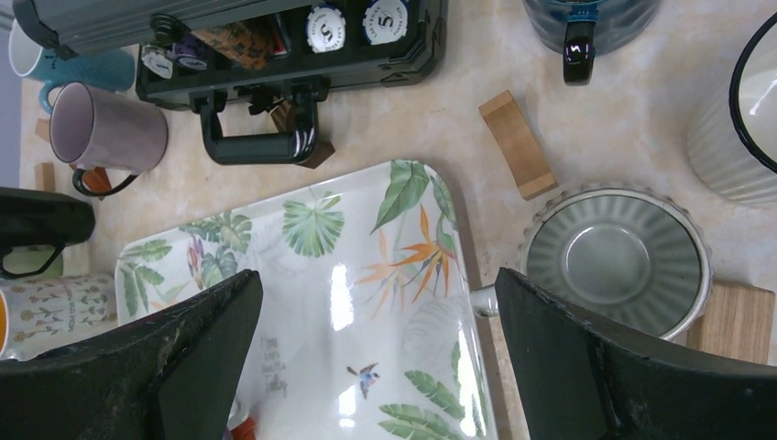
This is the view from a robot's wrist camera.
Measured from the fingertips, the wooden block at (500, 112) is 19.2 centimetres away.
In the left-right direction, the tray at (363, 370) is displaced from the claw by 1.8 centimetres left.
Aligning the TCP with the white ribbed mug at (732, 135) requires a shift to the right.
